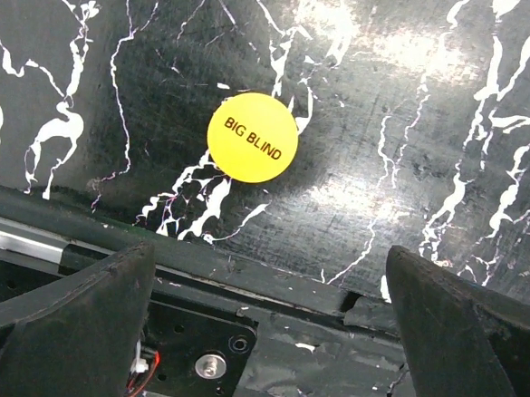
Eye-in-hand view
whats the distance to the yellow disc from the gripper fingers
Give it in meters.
0.083 meters.
